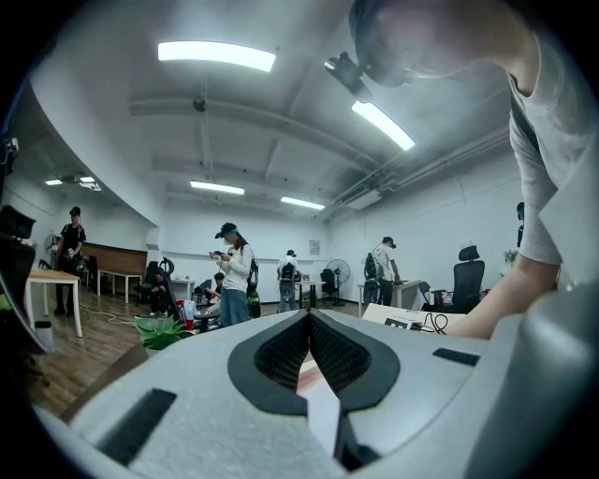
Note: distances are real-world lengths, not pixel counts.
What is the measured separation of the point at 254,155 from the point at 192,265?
3.350 m

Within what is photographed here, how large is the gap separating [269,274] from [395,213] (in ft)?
13.160

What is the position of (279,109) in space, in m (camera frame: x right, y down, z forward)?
(-0.416, -2.186, 1.851)

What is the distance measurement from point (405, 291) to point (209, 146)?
452.8cm

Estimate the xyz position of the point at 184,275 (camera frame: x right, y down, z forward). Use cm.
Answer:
(-332.8, 98.8, 319.7)

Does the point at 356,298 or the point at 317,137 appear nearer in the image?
the point at 317,137

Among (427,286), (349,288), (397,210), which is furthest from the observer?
(349,288)

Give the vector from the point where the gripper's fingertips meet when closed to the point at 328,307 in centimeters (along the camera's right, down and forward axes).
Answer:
(69.9, 187.0, 367.5)

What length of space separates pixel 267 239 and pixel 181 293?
2.979 m

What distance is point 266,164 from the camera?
3006 millimetres

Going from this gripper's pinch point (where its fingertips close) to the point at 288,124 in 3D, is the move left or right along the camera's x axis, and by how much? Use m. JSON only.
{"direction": "left", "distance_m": 0.279}

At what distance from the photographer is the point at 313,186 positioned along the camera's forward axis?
3.898 metres

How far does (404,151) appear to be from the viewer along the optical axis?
1.797 meters

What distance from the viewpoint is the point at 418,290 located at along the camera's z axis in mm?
2367

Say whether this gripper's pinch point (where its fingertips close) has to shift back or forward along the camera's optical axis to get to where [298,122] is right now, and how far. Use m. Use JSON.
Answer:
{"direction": "forward", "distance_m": 1.809}

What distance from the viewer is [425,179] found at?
243.5cm

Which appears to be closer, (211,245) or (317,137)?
(317,137)

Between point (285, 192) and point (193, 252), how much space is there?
3.156 metres

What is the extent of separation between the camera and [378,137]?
90.81 inches

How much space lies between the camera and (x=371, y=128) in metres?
2.129

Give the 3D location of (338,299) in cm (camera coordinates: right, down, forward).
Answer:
(113.2, 198.7, 442.1)

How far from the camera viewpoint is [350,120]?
2.016 m

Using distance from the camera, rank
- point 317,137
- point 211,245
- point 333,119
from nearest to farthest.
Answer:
point 333,119 < point 317,137 < point 211,245

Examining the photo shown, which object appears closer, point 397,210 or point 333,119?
point 333,119

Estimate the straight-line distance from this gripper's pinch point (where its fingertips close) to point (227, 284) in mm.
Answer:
1654

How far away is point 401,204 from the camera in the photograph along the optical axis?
3009 mm

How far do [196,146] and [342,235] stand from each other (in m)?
4.792
